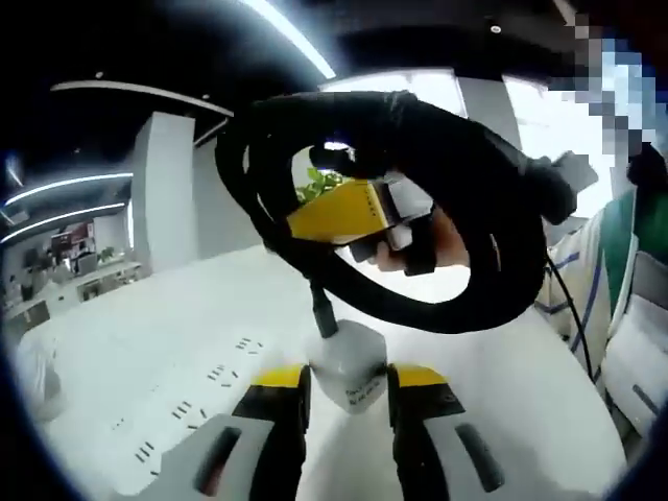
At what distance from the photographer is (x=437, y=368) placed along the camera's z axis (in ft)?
0.55

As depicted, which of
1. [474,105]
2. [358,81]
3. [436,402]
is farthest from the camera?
[358,81]

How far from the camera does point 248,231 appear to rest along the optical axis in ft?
8.92

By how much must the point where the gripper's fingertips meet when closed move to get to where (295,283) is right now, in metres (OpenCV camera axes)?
(-0.088, -0.007, 0.289)

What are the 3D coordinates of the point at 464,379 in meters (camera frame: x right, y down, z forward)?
(0.103, 0.101, 0.147)

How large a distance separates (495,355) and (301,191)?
37.03 inches

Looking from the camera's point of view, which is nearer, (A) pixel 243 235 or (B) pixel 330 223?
(B) pixel 330 223

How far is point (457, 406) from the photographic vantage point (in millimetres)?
61

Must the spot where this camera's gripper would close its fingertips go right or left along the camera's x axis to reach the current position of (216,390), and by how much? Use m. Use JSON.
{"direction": "left", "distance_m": 0.102}

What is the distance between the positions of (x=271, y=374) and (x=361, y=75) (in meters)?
2.86

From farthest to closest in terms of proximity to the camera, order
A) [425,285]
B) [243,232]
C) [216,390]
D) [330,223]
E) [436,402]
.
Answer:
1. [243,232]
2. [425,285]
3. [216,390]
4. [330,223]
5. [436,402]

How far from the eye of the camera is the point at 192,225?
2.18 meters

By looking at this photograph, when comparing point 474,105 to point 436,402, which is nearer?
point 436,402

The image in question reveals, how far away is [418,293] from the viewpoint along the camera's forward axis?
344mm

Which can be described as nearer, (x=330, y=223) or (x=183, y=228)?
(x=330, y=223)

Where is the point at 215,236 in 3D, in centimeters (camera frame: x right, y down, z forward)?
(-192.6, -36.6, 291.2)

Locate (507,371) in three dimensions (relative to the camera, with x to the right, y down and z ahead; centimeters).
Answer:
(14.8, 9.9, 13.8)

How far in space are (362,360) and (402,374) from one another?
2.4 cm

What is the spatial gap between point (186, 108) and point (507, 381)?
3295mm

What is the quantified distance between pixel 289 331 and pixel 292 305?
2.88 inches

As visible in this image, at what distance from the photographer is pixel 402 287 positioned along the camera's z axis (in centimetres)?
37.6

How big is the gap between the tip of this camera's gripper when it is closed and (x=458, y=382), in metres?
0.11

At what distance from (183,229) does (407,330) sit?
8.819ft

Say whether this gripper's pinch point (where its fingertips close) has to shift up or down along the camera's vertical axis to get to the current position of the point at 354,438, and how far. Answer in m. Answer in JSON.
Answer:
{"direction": "down", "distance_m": 0.064}

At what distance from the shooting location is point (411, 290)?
357 millimetres

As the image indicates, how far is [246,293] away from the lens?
0.35 metres

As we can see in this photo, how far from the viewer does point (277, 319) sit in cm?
26.7
